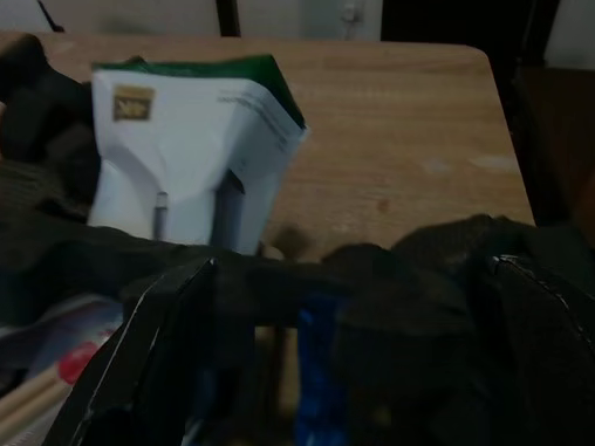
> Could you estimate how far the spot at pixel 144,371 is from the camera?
0.072 metres
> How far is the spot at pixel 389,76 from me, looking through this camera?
0.432 metres
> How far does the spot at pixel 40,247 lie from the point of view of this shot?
0.144 metres
